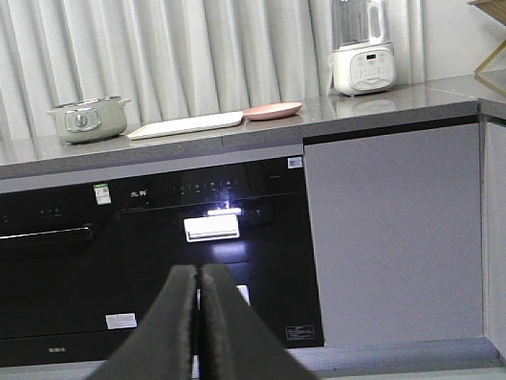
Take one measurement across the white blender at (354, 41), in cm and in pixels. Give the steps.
Actual span ~ 21.1 cm
Edges: (333, 44), (389, 38)
Span in the image = sqrt((389 - 333)**2 + (44 - 38)**2) = 56 px
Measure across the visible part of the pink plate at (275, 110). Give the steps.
Actual span ~ 18.1 cm
Edges: (243, 115), (301, 107)
Span in the image = sqrt((301 - 243)**2 + (115 - 107)**2) = 59 px
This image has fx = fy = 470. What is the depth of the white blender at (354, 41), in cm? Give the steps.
Distance from the camera = focal length * actual span / span in the image = 470 * 21.1 / 56 = 177.1 cm
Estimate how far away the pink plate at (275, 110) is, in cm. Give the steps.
Distance from the camera = focal length * actual span / span in the image = 470 * 18.1 / 59 = 144.2 cm
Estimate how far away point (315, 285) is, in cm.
144.5
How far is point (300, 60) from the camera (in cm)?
186.1
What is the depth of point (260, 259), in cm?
144.3
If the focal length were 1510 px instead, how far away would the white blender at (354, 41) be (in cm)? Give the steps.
Distance from the camera = focal length * actual span / span in the image = 1510 * 21.1 / 56 = 568.9 cm
